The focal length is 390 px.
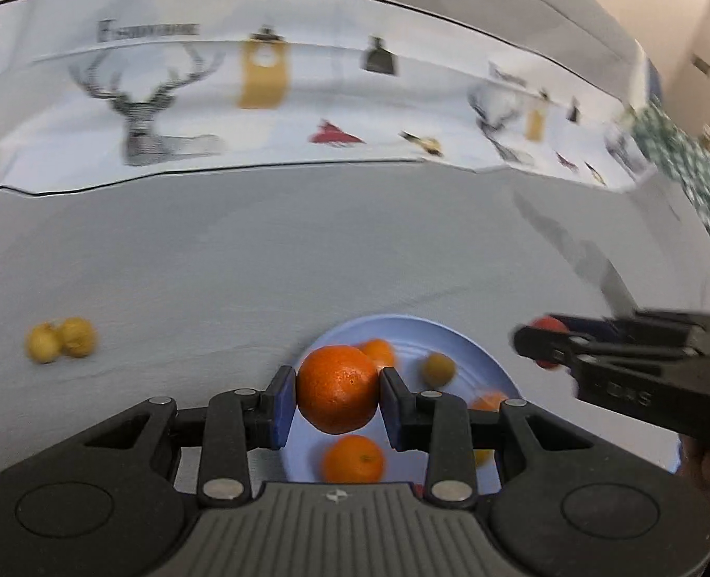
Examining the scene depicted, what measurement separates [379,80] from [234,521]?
0.58m

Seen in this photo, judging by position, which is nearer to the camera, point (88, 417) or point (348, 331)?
point (88, 417)

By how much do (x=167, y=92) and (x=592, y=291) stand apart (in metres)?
0.63

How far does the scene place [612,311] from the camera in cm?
47.7

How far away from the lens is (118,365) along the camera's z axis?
231 millimetres

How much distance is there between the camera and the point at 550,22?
23.66 inches

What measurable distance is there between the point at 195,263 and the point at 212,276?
2.0cm

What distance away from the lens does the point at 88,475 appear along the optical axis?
0.05 m

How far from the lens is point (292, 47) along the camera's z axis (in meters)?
0.44

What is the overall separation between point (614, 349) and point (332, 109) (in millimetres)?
484

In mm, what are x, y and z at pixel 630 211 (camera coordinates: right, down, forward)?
(711, -193, 806)

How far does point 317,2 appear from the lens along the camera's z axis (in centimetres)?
42.1

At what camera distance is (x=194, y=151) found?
40.1 centimetres

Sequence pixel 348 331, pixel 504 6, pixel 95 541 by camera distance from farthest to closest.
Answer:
pixel 504 6, pixel 348 331, pixel 95 541

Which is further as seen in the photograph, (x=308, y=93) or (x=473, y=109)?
(x=473, y=109)

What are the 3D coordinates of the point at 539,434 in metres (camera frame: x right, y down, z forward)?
(0.045, 0.036, 0.083)

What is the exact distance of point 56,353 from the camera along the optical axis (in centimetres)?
20.6

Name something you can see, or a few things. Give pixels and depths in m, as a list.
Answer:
- pale blue plate (476, 359): 0.315 m
- orange (338, 387): 0.140 m
- yellow-green fruit (438, 369): 0.294 m
- grey cloth (246, 257): 0.332 m
